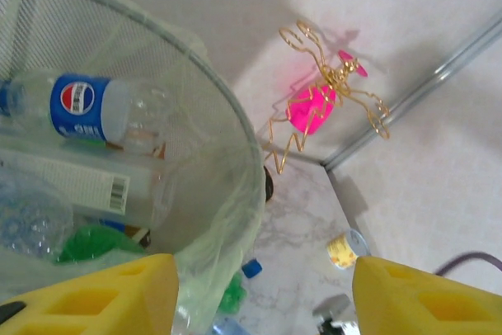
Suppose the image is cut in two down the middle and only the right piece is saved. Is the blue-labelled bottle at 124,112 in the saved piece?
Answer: no
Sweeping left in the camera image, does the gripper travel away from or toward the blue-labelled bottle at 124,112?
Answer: toward
